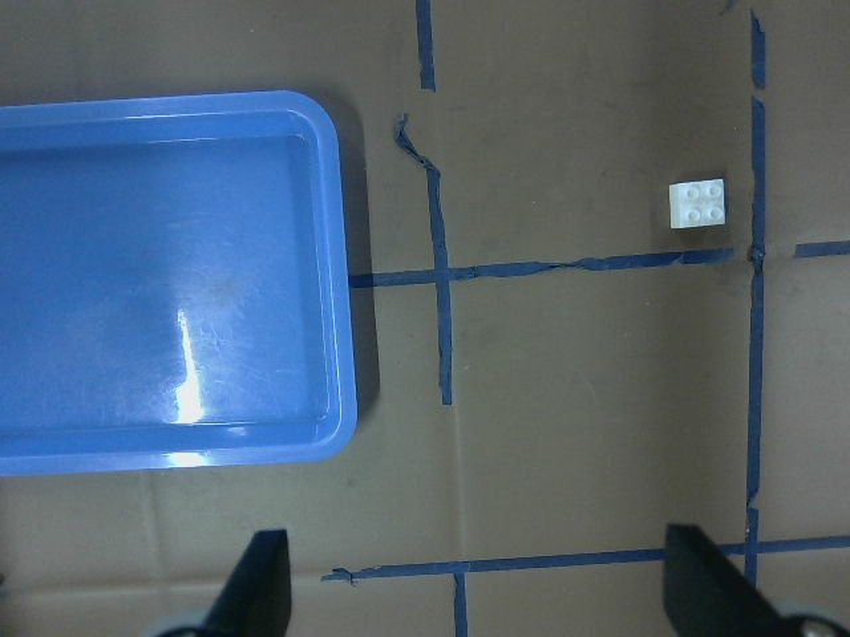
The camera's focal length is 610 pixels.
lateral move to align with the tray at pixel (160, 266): Left: 21.5 cm.
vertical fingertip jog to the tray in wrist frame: Up: 6.9 cm.
